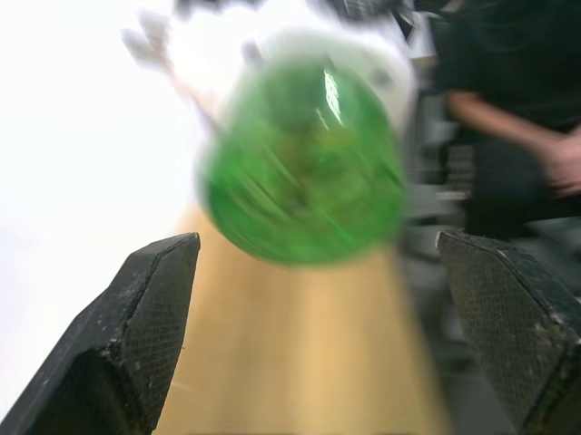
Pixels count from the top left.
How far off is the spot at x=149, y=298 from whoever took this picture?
About 2.7 in.

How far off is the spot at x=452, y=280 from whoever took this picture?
About 3.7 in.

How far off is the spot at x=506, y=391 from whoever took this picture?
About 2.8 in.

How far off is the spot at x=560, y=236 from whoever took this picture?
About 33.5 in.

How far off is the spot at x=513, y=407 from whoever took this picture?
About 2.7 in.

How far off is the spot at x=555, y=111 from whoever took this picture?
About 33.7 in.

